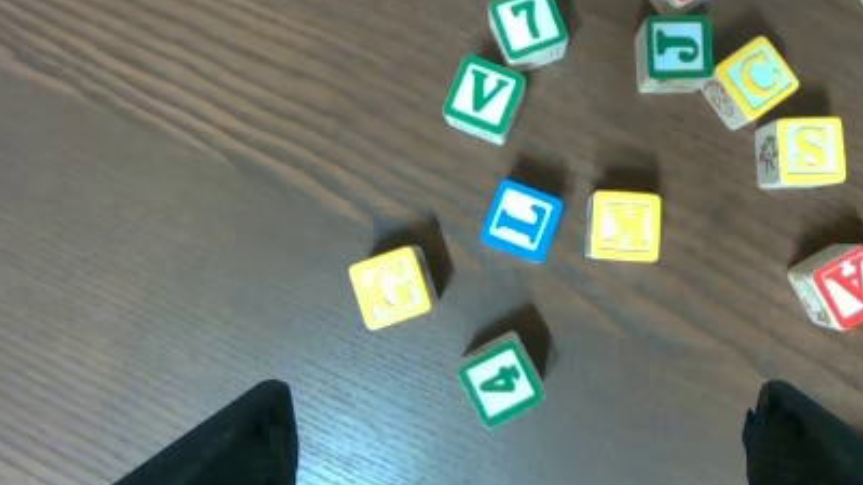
Which way, left or right in the camera view, would the pale-yellow-topped cube at pixel (393, 285) need to slide to close the horizontal gap with the pale yellow cube at pixel (801, 151)?
right
If the pale yellow cube at pixel (801, 151) and the pale-yellow-topped cube at pixel (393, 285) were accidentally swapped, on which side of the pale yellow cube at pixel (801, 151) would the pale-yellow-topped cube at pixel (393, 285) then be, right or left?
right
